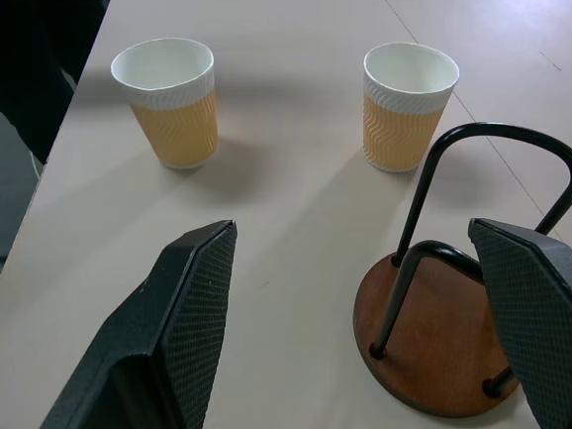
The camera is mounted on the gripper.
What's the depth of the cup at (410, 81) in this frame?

33 centimetres

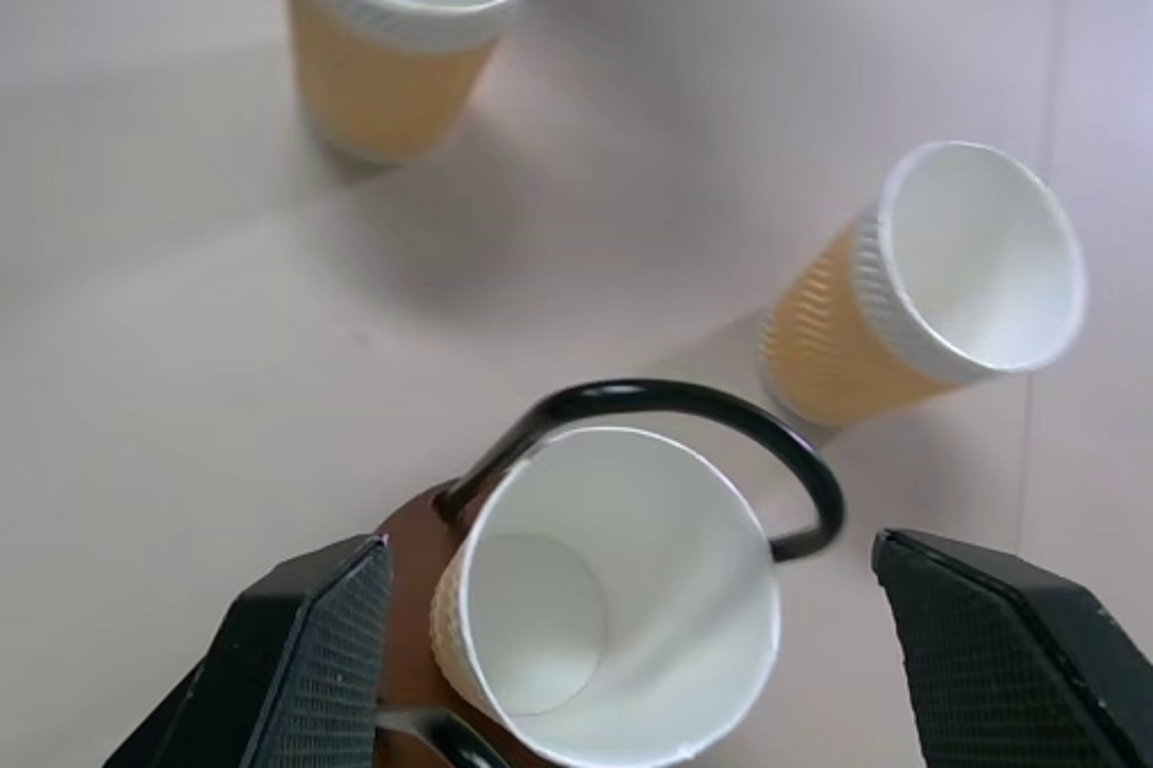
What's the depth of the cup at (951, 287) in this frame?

30 centimetres

